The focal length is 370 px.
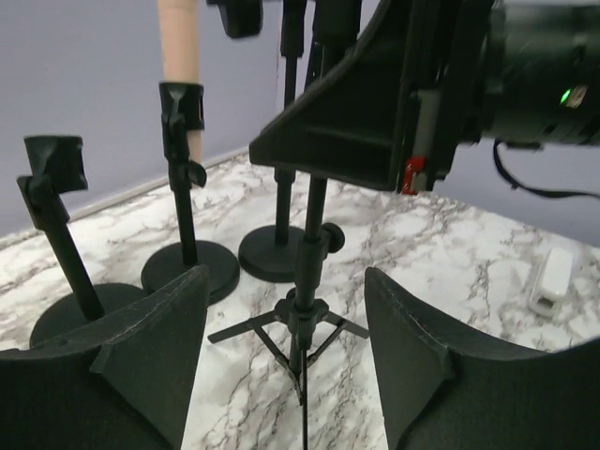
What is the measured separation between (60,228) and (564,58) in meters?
0.332

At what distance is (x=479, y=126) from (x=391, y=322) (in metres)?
0.100

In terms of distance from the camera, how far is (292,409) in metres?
0.311

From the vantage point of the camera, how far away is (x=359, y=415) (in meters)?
0.310

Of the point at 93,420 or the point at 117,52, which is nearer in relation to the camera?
the point at 93,420

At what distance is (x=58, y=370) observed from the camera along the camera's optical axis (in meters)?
0.057

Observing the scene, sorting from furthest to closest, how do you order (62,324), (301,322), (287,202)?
(287,202) → (62,324) → (301,322)

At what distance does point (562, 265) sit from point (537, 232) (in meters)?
0.158

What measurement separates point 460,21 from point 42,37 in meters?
0.516

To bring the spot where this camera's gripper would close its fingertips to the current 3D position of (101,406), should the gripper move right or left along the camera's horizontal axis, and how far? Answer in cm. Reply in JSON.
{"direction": "left", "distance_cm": 3.2}

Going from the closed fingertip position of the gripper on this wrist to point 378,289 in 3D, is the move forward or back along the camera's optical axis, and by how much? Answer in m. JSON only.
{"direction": "back", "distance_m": 0.026}

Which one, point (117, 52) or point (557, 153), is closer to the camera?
point (117, 52)

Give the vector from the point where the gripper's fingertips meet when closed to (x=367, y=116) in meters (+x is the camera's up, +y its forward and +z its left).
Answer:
(0.071, 0.021, -0.037)

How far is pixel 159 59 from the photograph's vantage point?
0.580m

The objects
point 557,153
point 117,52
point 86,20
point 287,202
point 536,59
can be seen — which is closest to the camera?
point 536,59

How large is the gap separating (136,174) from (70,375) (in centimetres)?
62.5

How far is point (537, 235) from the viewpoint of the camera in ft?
1.909

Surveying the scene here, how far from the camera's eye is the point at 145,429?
8.9 cm

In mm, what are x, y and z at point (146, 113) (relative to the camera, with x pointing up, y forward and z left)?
(190, 600, 257)

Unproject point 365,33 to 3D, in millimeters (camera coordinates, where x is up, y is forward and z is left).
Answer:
(80, 148, -25)

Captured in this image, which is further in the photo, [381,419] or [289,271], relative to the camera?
[289,271]

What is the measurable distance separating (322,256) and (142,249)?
0.322 meters

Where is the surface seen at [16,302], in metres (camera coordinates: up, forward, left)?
(-0.077, 0.386, 0.305)

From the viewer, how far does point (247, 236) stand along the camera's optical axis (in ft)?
1.619

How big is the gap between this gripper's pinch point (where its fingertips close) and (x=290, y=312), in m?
0.130

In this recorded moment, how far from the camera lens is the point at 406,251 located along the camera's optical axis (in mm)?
517

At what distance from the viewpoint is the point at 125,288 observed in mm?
392
